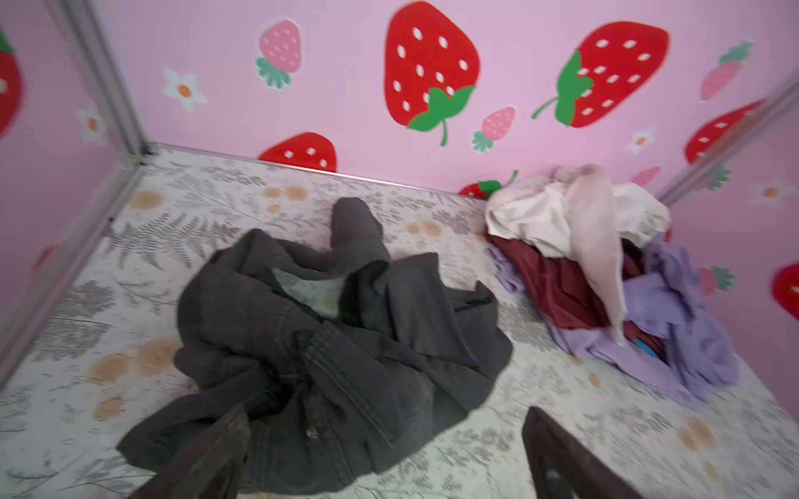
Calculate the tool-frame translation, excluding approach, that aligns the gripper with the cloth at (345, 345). Go 0.031 metres left and 0.060 metres down.
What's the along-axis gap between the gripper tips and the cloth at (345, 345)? 0.101 metres forward.
